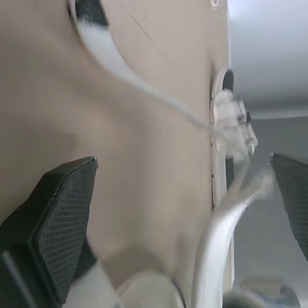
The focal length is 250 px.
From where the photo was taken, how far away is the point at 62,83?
0.10 metres

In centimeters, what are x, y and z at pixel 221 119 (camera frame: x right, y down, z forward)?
(10.7, -5.5, 39.6)

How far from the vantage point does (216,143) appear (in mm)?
401

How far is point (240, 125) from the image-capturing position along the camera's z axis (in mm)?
393

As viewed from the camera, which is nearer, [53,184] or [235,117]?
[53,184]

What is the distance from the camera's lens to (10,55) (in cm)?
8.5

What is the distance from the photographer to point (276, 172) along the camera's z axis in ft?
0.32

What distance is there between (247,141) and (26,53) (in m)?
0.35

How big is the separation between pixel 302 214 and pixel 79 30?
114 mm

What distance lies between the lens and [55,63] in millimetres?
101

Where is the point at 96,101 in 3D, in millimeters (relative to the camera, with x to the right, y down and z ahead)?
(-27, -25, 122)

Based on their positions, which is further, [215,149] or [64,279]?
[215,149]

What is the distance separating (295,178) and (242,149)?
320 millimetres

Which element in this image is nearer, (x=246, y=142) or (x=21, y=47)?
(x=21, y=47)

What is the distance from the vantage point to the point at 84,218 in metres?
0.09

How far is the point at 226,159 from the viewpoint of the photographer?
15.73 inches
